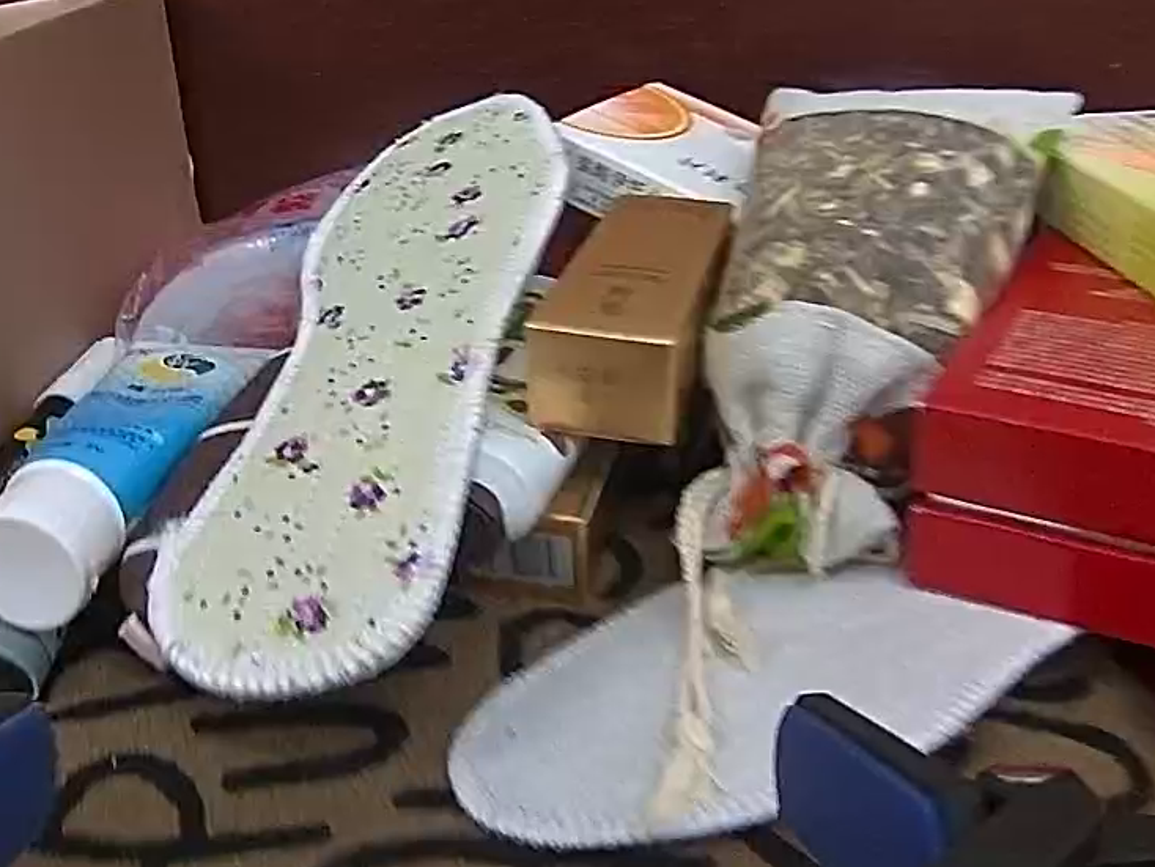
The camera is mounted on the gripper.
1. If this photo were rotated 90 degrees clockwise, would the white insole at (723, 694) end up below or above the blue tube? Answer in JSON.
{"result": "below"}
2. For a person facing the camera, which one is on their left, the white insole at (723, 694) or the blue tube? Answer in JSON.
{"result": "the white insole"}
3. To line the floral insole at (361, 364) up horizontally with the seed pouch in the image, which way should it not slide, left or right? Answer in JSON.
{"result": "left"}
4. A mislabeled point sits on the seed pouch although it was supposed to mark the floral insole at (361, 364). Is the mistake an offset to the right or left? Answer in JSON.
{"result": "right"}
